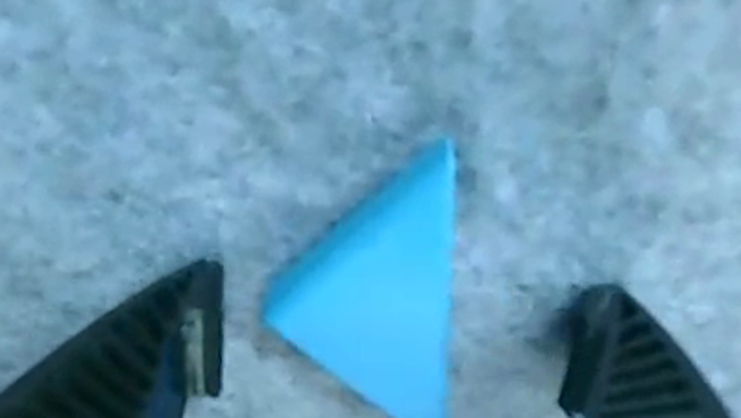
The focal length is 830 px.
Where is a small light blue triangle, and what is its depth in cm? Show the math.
Location: (361, 302)
Edges: (273, 290), (450, 295)
Size in pixels = √((450 − 273)² + (295 − 290)²) = 177 px
Actual size ≈ 2.3 cm
Depth = focal length × actual size ÷ size in pixels = 830 × 2.3 ÷ 177 = 10.8 cm
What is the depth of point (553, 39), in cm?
9.8
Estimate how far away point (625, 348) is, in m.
0.100
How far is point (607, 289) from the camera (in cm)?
11.1
